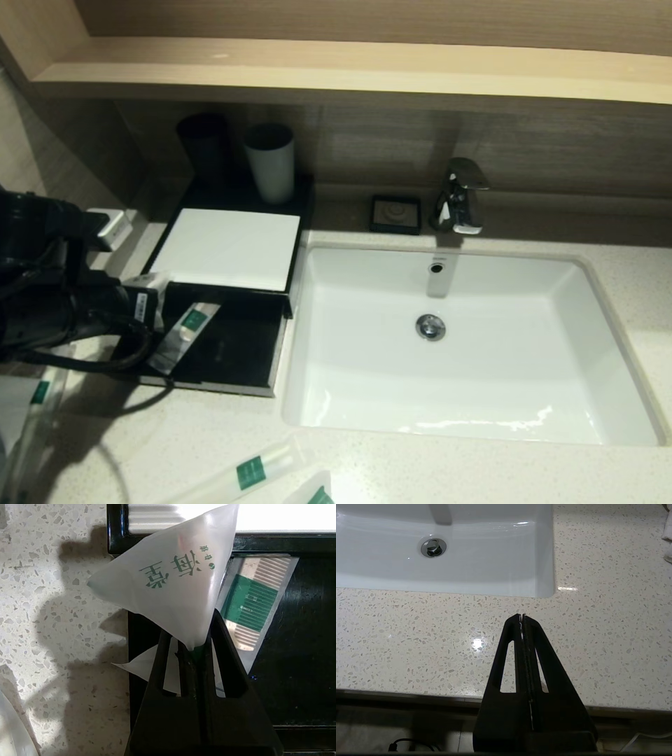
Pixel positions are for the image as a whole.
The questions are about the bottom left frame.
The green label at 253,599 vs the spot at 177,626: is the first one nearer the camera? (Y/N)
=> N
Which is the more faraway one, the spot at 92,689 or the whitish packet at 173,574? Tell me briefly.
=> Probably the spot at 92,689.
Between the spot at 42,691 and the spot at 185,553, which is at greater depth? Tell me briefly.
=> Probably the spot at 42,691.
